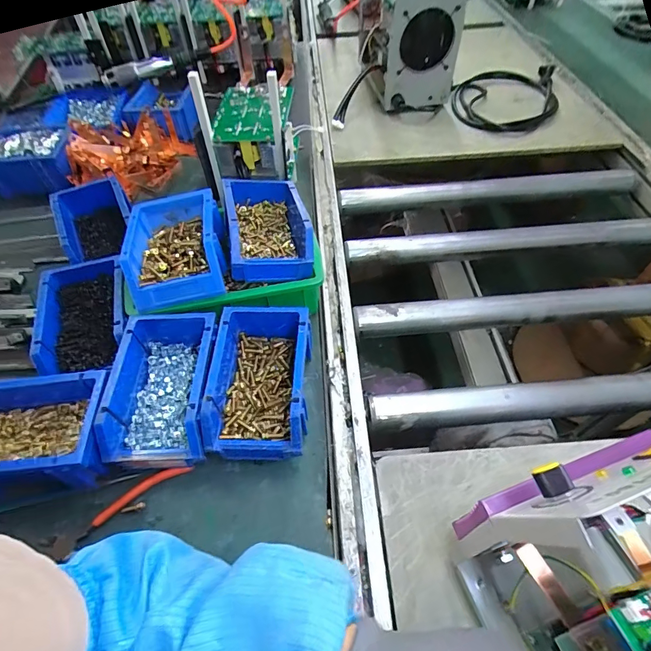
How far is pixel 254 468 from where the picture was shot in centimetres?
42.4

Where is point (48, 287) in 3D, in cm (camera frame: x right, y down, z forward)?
(-35.6, -4.9, 50.5)

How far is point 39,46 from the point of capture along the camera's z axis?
850 millimetres

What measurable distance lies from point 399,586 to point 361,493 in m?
0.089

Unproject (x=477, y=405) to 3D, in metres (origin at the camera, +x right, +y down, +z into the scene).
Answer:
(0.193, 0.102, 0.499)

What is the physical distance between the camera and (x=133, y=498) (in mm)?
398

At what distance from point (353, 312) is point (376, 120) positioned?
528 millimetres

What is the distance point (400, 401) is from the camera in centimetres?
49.9

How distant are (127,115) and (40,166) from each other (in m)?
0.205

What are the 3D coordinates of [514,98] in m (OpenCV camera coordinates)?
(0.452, -0.545, 0.943)

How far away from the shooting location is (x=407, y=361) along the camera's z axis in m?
1.438

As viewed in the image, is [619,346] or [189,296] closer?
[189,296]

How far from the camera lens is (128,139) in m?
0.763

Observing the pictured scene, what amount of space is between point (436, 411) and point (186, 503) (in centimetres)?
30.7

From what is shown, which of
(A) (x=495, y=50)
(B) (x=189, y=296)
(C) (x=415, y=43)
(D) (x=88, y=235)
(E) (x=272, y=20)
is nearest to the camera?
(B) (x=189, y=296)

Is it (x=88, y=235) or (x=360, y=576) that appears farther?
(x=88, y=235)

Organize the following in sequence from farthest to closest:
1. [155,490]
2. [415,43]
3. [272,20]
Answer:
1. [272,20]
2. [415,43]
3. [155,490]

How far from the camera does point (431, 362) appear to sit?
1.412 meters

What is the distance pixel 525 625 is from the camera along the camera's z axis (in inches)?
12.75

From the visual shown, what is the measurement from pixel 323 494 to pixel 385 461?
81mm

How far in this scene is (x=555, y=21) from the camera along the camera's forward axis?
127.6 cm

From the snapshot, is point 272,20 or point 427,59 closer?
point 427,59

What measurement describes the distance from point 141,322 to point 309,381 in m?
0.209
